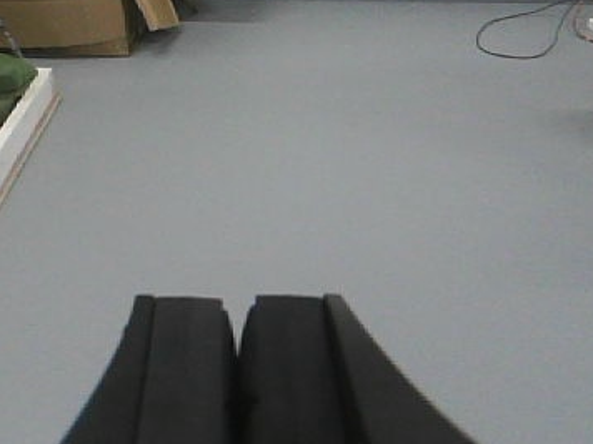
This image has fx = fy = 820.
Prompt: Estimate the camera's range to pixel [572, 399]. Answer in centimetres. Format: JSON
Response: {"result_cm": 138.4}

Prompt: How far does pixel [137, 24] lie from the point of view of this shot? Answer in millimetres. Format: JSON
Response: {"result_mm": 2545}

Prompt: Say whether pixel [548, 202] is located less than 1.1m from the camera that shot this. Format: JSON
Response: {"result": false}

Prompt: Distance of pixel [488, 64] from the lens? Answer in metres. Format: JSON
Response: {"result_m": 2.506}

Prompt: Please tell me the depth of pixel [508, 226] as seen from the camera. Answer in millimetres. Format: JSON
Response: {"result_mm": 1790}

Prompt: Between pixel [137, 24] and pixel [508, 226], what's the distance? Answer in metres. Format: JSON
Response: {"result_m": 1.367}

